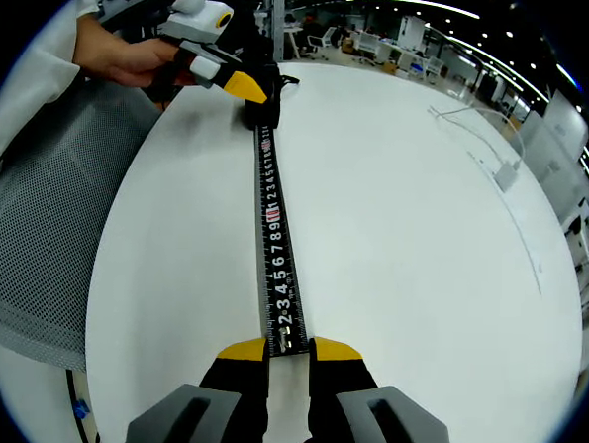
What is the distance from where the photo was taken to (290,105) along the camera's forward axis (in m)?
0.289

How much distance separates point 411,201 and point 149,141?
0.355 m

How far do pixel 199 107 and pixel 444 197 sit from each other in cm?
38.9

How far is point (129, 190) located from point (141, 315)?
15.1 cm

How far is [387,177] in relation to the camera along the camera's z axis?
0.210m

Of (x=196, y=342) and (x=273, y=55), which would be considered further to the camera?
(x=273, y=55)

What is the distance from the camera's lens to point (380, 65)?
2.976m

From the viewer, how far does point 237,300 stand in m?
0.135

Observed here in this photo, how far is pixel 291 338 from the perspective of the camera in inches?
4.07

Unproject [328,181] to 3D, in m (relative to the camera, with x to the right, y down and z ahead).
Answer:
(0.033, -0.039, 0.200)

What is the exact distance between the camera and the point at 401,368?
110mm

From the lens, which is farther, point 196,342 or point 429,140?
point 429,140

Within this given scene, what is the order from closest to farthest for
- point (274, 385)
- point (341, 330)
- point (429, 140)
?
1. point (274, 385)
2. point (341, 330)
3. point (429, 140)

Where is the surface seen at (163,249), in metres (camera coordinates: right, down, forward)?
(-0.111, 0.022, 0.153)

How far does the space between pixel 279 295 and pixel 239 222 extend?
0.245 ft

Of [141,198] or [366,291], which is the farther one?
[141,198]

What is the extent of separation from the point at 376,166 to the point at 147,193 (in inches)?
10.09

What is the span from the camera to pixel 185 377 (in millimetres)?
100

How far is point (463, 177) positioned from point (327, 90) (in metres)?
0.281

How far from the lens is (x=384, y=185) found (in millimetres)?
203

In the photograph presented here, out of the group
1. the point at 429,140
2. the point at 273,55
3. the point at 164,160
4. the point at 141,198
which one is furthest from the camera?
the point at 273,55

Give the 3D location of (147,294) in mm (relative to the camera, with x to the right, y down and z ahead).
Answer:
(-118, 57, 130)

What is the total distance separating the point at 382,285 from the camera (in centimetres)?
14.6
